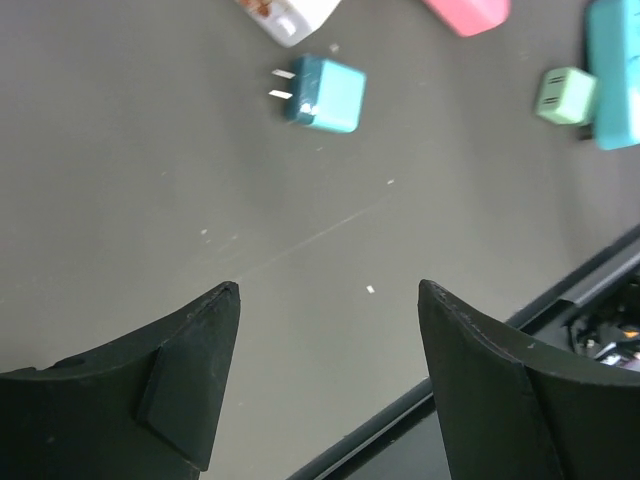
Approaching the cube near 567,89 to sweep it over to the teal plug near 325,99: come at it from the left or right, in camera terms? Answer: Right
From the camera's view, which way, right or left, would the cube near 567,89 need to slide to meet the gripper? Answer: Left
